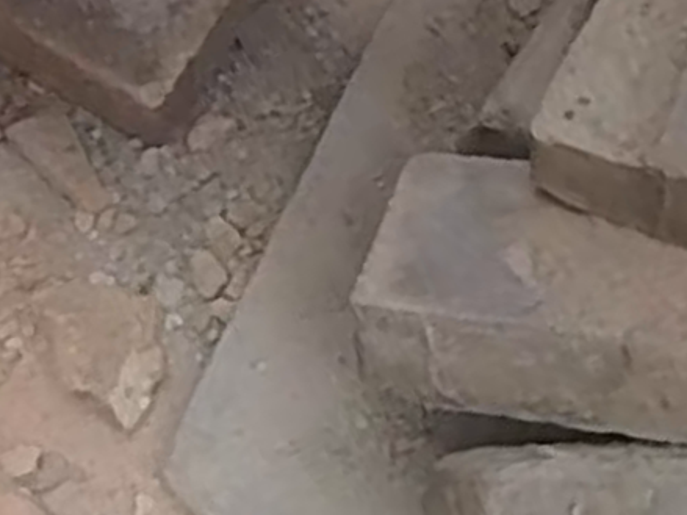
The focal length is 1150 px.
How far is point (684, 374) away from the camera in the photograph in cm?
44.5

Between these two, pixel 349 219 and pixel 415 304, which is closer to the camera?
pixel 415 304

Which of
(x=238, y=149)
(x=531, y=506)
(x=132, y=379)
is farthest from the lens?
(x=238, y=149)

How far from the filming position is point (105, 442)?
547 millimetres

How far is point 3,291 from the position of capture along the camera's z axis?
56.5 cm

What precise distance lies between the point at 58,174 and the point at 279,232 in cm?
11.4

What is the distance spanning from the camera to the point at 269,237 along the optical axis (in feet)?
1.889

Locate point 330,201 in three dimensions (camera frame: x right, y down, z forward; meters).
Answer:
(-0.006, -0.028, 0.576)

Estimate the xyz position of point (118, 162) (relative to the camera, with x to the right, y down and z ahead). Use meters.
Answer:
(-0.114, -0.049, 0.579)

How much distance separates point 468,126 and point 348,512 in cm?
20.2

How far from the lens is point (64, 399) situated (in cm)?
55.2

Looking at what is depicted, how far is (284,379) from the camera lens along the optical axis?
1.824ft

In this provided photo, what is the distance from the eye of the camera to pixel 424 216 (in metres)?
0.504

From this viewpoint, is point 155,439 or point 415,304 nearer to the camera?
point 415,304

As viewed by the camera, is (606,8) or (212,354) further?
(212,354)

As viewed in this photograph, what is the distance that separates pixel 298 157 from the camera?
1.956ft

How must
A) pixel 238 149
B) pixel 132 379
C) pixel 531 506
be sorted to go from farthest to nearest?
pixel 238 149 > pixel 132 379 > pixel 531 506

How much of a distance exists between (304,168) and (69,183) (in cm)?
12.0

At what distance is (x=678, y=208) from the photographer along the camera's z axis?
45.7cm

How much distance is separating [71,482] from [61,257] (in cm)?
11.3

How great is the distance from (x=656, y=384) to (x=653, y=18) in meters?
0.142

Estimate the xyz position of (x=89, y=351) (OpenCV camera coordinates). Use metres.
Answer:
(-0.117, 0.043, 0.522)

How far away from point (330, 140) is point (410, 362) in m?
0.149
